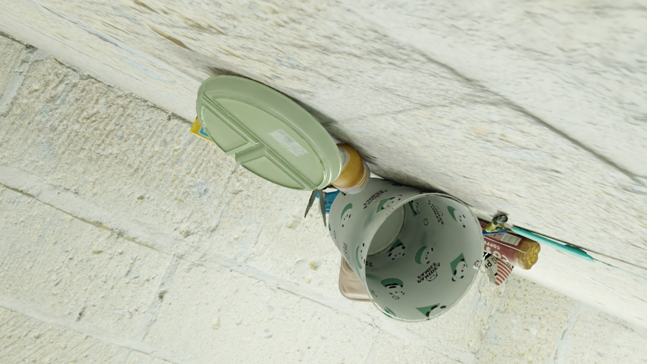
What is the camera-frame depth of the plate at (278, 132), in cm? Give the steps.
Edge pixels: (199, 87), (336, 178)
True span across the view ≈ 23.2 cm
Span in pixels = √((336 - 199)² + (178 - 87)²) = 164 px
Focal length ≈ 460 px
Depth = focal length × true span / span in pixels = 460 × 23.2 / 164 = 65.1 cm
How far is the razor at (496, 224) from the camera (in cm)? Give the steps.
Edge pixels: (482, 231), (507, 231)
True span across the view ≈ 4.1 cm
Span in pixels = 507 - 482 = 25 px
Depth = focal length × true span / span in pixels = 460 × 4.1 / 25 = 75.4 cm
